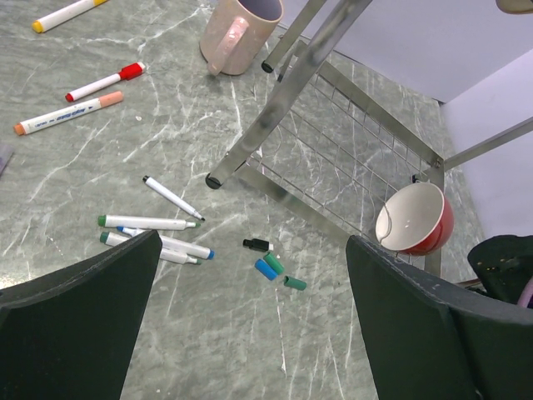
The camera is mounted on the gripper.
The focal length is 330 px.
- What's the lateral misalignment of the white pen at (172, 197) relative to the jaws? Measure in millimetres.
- left: 107 millimetres
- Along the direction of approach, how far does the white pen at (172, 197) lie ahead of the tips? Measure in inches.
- 6.7 inches
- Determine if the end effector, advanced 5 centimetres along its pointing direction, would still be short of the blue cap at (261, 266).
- yes
